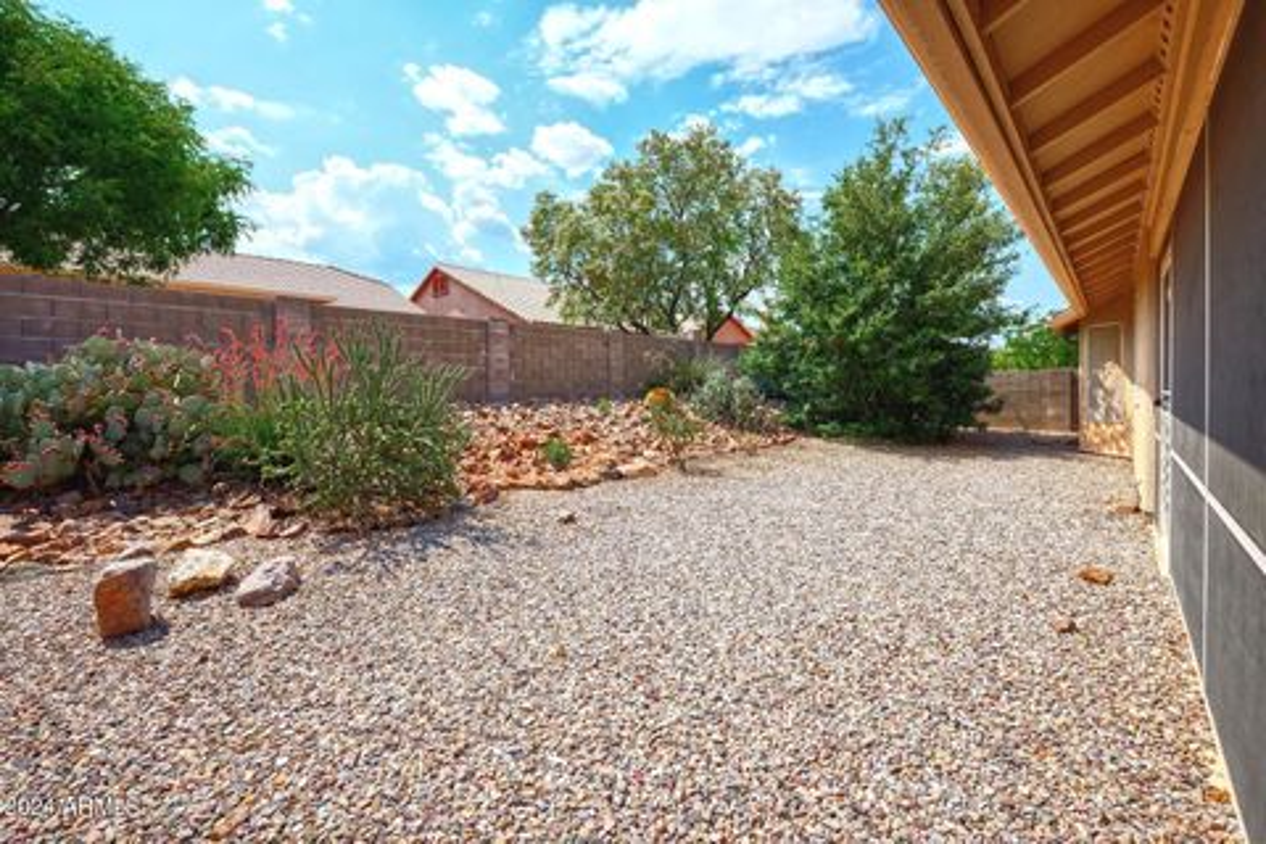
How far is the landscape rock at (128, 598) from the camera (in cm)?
258.0
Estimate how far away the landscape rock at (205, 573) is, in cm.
299.9
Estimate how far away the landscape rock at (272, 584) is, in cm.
294.5
